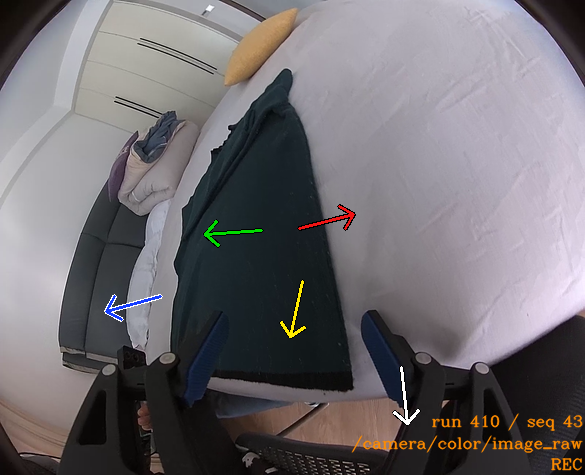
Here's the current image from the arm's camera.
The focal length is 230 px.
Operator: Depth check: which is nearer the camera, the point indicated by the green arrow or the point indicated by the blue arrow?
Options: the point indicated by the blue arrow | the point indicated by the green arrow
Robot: the point indicated by the green arrow
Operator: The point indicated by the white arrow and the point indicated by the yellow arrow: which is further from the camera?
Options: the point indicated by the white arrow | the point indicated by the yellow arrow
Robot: the point indicated by the yellow arrow
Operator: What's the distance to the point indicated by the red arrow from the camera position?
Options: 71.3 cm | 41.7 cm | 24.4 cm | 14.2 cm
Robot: 14.2 cm
